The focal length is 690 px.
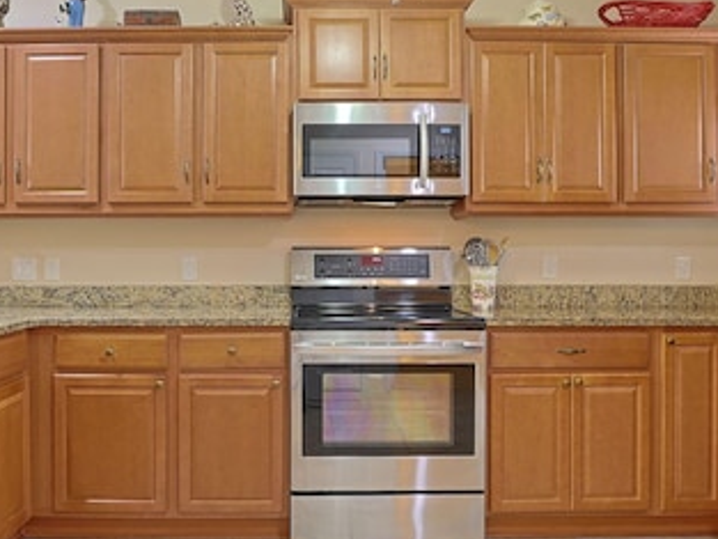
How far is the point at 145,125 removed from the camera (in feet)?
10.2

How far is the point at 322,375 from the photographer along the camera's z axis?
2846 millimetres

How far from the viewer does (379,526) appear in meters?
2.84

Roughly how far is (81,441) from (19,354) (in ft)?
1.47

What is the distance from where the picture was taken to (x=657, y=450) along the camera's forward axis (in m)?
3.01

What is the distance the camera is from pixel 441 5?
3148mm

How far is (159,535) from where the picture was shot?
2.86m

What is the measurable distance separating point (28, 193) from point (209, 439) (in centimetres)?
139

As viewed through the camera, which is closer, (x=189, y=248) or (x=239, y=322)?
(x=239, y=322)

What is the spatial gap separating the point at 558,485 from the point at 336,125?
5.98ft

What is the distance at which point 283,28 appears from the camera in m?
3.12

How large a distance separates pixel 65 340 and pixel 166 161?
91cm

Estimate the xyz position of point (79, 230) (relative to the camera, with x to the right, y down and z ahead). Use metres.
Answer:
(-1.41, -0.19, 3.42)

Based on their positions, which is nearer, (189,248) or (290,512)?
(290,512)

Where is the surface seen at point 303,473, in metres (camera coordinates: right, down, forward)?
(-0.23, 0.84, 2.83)

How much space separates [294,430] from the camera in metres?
2.84

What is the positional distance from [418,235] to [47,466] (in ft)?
6.61

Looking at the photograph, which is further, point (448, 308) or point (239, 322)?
point (448, 308)

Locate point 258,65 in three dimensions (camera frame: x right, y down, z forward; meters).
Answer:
(-0.46, -0.91, 3.13)

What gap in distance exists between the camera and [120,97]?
3100 millimetres

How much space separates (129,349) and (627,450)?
7.03 ft
